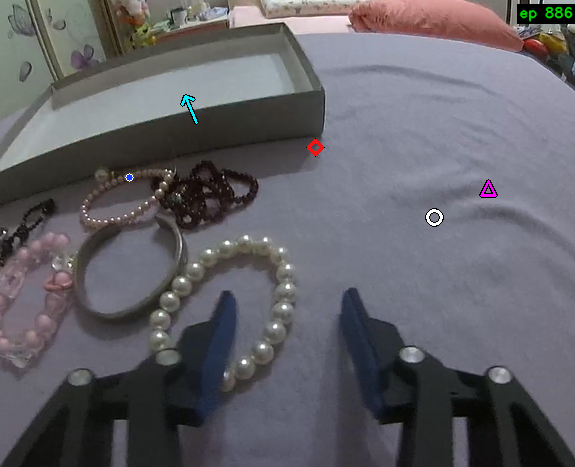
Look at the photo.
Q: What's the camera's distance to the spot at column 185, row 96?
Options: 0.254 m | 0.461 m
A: 0.254 m
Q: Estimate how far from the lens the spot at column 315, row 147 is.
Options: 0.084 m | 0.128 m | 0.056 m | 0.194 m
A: 0.194 m
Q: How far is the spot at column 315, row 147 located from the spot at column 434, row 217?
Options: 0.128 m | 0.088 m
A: 0.088 m
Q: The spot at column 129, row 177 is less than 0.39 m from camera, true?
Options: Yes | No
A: Yes
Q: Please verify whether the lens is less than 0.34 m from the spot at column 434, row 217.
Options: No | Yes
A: Yes
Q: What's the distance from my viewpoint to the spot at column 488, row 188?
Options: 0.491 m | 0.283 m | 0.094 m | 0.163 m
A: 0.163 m
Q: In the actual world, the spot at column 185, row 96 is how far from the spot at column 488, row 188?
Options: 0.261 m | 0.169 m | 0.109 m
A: 0.261 m
